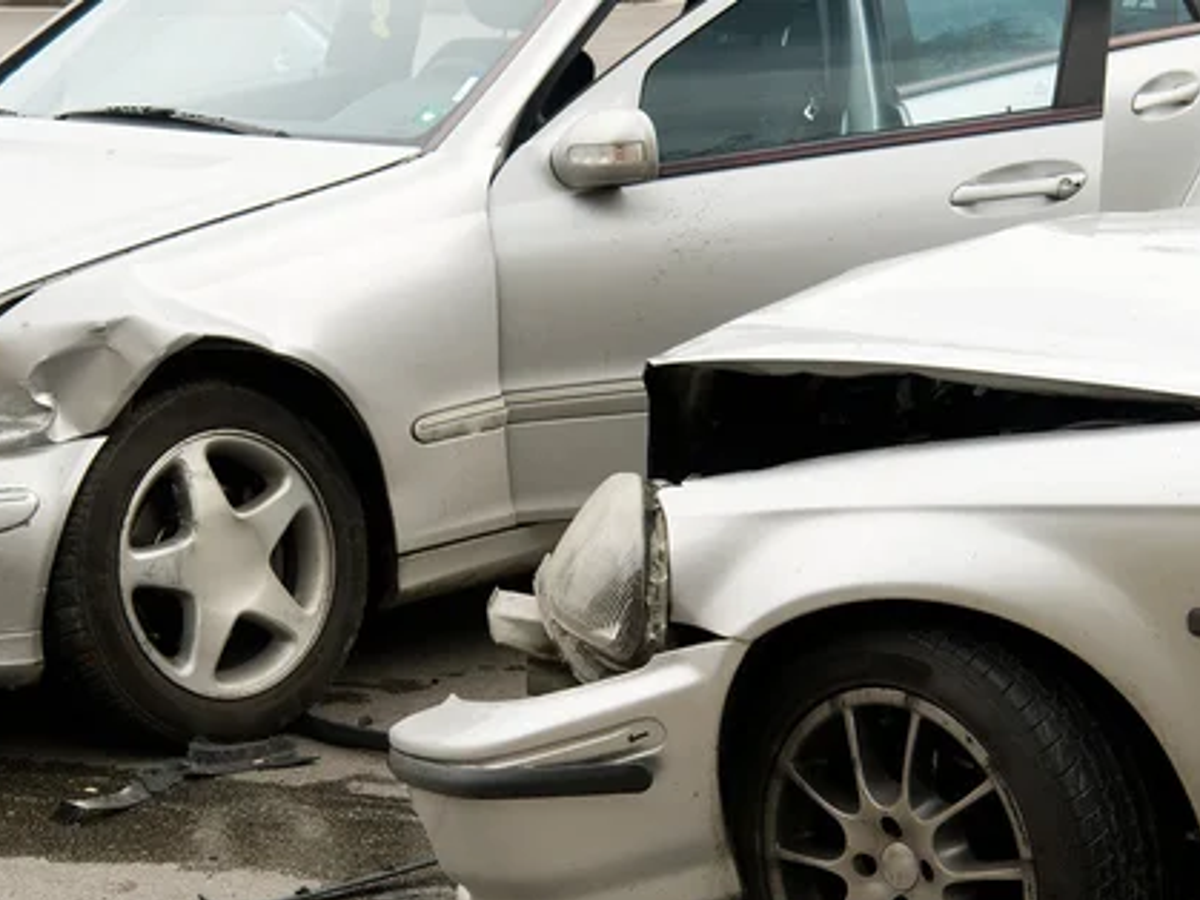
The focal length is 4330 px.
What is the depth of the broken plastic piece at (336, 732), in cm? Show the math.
Endpoints: (294, 725), (389, 743)
Physical size ≈ 19.8 cm
Apparent size = √((389 − 294)² + (743 − 725)²) = 97 px
Depth = focal length × physical size ÷ apparent size = 4330 × 19.8 ÷ 97 = 883.9 cm
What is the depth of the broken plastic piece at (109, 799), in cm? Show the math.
Endpoints: (55, 815), (149, 790)
Physical size ≈ 18.6 cm
Apparent size = √((149 − 55)² + (815 − 790)²) = 97 px
Depth = focal length × physical size ÷ apparent size = 4330 × 18.6 ÷ 97 = 830.3 cm
